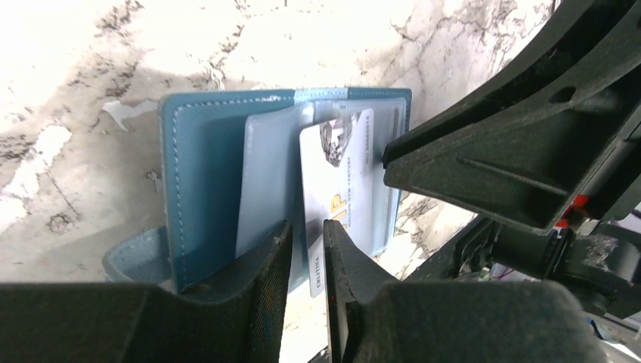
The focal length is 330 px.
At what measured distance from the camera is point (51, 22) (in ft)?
0.279

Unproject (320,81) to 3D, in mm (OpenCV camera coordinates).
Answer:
(-1, -49, 154)

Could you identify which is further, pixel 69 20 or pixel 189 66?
pixel 189 66

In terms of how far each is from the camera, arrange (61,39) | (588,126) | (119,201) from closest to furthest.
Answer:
(61,39) < (119,201) < (588,126)

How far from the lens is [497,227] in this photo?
0.387m

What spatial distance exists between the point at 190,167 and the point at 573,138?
154 millimetres

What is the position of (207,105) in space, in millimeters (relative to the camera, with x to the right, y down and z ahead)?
(-35, -24, 97)

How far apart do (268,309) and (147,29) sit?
91 mm

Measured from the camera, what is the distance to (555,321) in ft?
0.103

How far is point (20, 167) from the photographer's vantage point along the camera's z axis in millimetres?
89

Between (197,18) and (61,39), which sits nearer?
(61,39)

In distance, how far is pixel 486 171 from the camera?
15.5 centimetres

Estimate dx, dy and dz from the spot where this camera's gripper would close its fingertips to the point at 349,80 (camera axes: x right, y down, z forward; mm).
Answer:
(20, -72, 18)

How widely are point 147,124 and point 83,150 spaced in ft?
0.065

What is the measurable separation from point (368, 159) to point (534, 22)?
0.281m

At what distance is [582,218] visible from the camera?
0.148 metres

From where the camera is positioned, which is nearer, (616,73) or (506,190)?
(616,73)

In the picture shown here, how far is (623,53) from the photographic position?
115 millimetres

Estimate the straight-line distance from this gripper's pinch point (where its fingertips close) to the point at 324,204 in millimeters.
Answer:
13

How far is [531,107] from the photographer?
0.134 metres

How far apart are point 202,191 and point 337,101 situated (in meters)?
0.076

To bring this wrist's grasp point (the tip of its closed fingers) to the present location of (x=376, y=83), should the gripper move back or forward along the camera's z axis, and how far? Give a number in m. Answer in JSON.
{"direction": "forward", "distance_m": 0.033}

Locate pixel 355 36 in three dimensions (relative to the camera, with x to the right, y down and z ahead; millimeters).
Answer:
(16, -74, 161)

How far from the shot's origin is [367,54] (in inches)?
6.72

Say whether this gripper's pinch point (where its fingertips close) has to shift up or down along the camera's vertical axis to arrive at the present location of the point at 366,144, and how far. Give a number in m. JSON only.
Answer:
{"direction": "up", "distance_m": 0.040}

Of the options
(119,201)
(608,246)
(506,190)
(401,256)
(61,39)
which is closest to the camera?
(61,39)

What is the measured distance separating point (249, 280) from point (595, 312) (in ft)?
1.233
